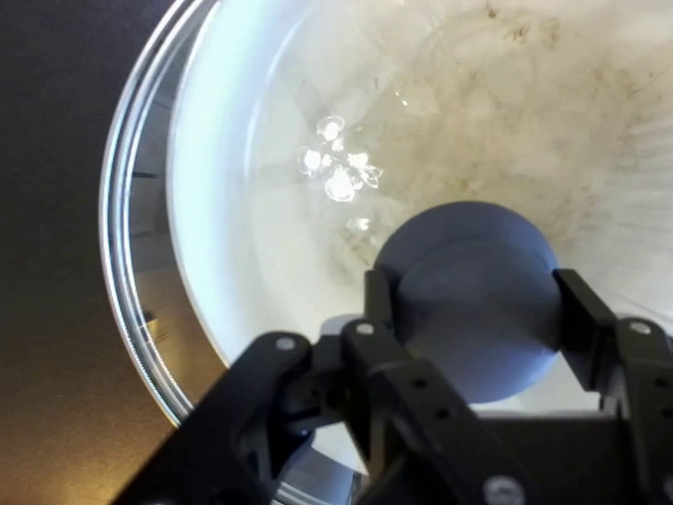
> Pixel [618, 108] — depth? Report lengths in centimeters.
23.7 centimetres
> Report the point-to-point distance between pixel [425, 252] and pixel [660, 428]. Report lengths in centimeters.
8.3 centimetres
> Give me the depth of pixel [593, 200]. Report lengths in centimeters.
25.1 centimetres
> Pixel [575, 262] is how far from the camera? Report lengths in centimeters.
25.9 centimetres
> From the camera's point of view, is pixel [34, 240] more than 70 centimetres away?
No
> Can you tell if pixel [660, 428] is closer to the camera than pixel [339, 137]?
Yes
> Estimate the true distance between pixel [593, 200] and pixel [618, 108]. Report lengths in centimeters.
4.6 centimetres
